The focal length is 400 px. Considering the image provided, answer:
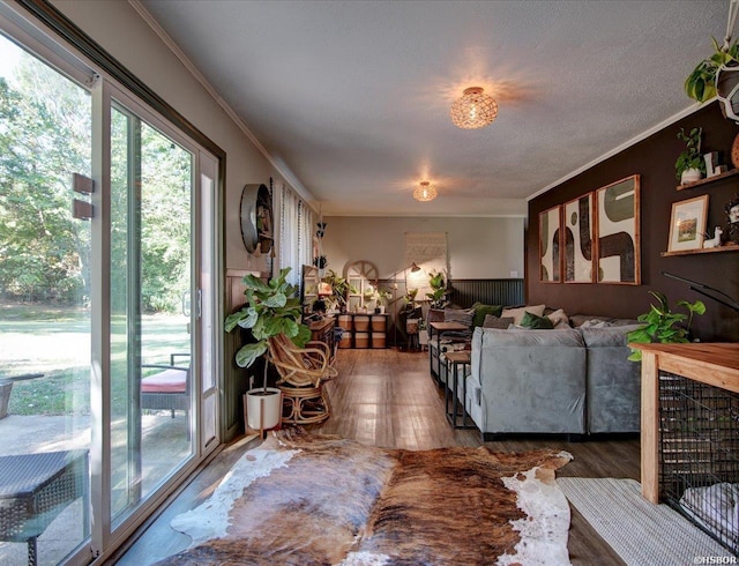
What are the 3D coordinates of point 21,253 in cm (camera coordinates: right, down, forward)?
(-127, -11, 145)

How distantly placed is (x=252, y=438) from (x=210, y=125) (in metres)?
2.44

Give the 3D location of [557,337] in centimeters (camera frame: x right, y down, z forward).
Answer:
(151, 44, 319)

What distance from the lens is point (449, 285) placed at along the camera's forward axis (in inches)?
324

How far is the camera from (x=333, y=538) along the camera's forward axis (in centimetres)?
188

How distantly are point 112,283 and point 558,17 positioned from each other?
2567 mm

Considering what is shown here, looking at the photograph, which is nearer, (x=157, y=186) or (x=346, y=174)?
(x=157, y=186)

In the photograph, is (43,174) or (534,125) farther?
(534,125)

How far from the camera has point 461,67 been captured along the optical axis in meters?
2.51

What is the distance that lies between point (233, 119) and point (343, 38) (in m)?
1.46

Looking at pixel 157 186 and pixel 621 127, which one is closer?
pixel 157 186

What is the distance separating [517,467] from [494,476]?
0.25 metres

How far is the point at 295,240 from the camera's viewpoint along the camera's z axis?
5.67 metres

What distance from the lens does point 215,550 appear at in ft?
5.87

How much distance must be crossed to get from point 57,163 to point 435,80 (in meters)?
2.19

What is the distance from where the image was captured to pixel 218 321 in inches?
120

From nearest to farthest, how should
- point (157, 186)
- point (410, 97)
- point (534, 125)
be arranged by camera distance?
point (157, 186) < point (410, 97) < point (534, 125)

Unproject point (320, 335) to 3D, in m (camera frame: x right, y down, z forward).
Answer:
(-0.60, 0.64, 4.85)

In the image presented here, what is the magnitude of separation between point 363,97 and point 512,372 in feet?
7.88

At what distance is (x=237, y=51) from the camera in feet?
7.62

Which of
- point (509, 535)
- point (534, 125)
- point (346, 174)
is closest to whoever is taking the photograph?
point (509, 535)

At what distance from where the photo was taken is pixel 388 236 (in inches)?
328

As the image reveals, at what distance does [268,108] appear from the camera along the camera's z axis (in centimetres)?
312
